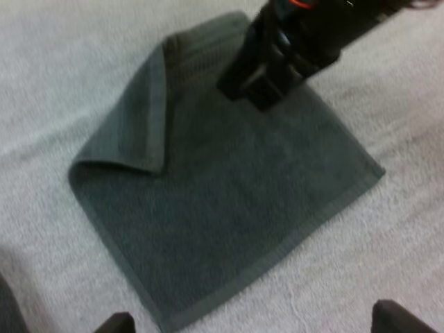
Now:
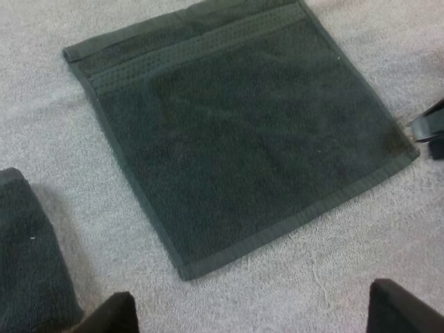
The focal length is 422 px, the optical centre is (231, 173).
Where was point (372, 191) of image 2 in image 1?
[341, 214]
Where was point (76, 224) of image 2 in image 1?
[38, 283]
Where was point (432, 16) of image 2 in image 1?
[383, 32]
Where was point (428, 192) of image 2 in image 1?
[396, 210]
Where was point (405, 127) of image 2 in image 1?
[368, 146]
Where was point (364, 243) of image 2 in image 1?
[339, 269]
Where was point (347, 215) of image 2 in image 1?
[319, 242]
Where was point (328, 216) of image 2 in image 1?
[302, 245]
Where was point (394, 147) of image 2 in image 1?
[359, 167]
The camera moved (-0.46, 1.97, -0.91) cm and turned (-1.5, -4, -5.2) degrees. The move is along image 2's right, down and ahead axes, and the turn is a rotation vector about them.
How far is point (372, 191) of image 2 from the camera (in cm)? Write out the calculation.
In image 1: (341, 214)
Lens distortion: small
Without the rotation = (341, 214) rotated by (1.5, 4, 5.2) degrees = (369, 215)
Shift in y = 215 − 191 = 24 px
Pixels from centre = 215 − 173 = 42 px
Depth = (focal length × move down − pixels from centre × move ahead) / shift = (422 × 1.97 − 42 × (-0.91)) / 24 = (831.34 − (-38.22)) / 24 = 869.56 / 24 = 36.2 cm
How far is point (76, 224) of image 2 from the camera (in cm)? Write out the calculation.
In image 1: (38, 283)
Lens distortion: small
Without the rotation = (38, 283) rotated by (1.5, 4, 5.2) degrees = (65, 252)
Shift in y = 252 − 224 = 28 px
Pixels from centre = 252 − 173 = 79 px
Depth = (focal length × move down − pixels from centre × move ahead) / shift = (422 × 1.97 − 79 × (-0.91)) / 28 = (831.34 − (-71.89)) / 28 = 903.23 / 28 = 32.3 cm
